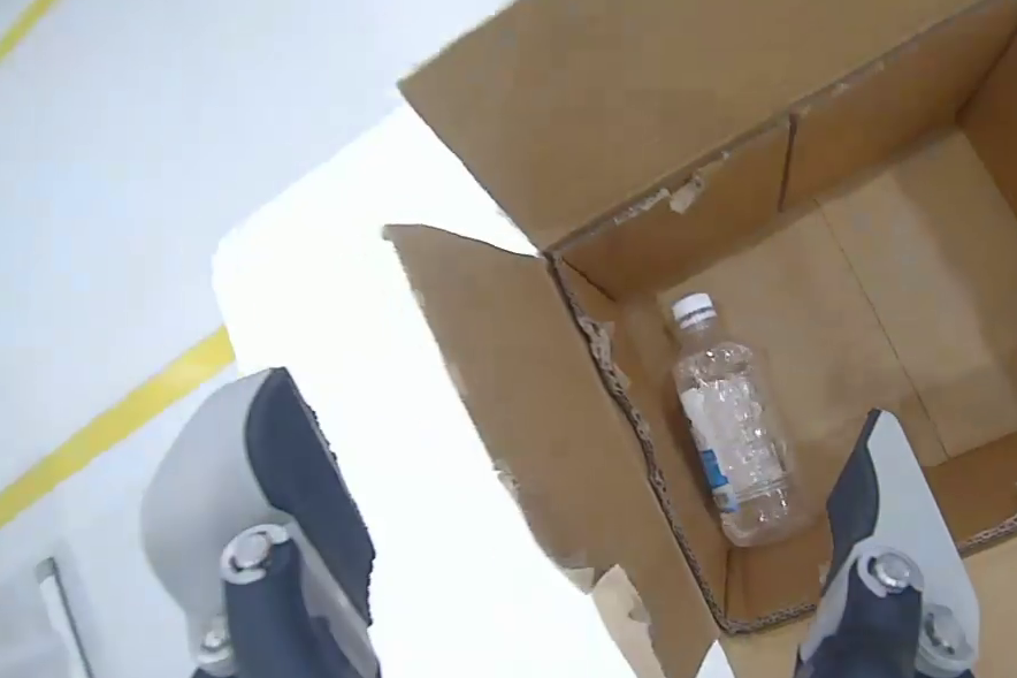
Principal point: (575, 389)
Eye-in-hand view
(1) Provide the 3D position vector of the bottle in the camera's frame, axes x right, y down, z forward, in cm.
Solution: [10.7, 3.5, 38.5]
